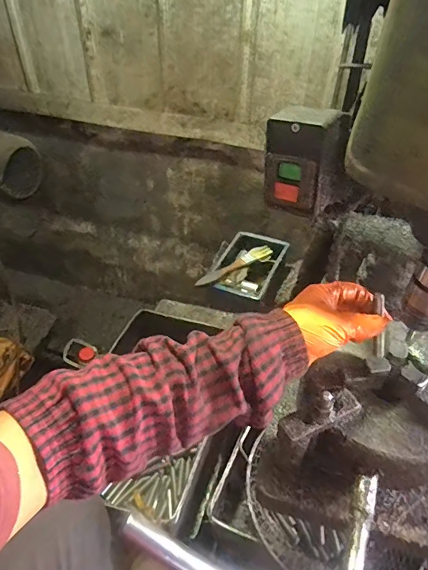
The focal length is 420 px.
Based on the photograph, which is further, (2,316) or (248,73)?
(2,316)

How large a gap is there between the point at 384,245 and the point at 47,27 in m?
1.311

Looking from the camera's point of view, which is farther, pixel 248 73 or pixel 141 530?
pixel 248 73

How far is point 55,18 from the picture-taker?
123.8 cm

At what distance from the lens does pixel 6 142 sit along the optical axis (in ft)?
3.574

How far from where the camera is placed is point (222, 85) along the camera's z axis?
1213 millimetres

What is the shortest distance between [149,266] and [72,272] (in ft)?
1.407

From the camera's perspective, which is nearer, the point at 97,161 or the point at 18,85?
the point at 18,85

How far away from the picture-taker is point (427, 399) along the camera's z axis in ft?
1.518

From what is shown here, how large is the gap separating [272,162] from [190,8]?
3.078 ft

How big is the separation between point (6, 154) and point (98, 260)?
3.138 feet

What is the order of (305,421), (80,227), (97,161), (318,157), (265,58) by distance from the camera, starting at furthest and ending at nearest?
(80,227) → (97,161) → (265,58) → (305,421) → (318,157)

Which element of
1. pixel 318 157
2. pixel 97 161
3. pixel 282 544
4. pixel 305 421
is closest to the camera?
pixel 318 157

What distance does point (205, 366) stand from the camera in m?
0.392

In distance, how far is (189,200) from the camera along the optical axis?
1.615 metres

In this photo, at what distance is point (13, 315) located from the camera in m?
1.446

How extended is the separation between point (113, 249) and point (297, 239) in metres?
0.869

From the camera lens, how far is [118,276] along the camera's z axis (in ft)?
6.767

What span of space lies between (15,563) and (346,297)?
1.555 feet

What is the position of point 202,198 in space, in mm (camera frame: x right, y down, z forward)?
(-45, -332, 1617)

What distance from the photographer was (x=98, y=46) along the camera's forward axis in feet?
4.271

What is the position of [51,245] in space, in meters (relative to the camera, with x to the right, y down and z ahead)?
(-0.773, -0.189, 2.003)

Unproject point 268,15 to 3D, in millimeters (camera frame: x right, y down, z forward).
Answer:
(137, -675, 1054)
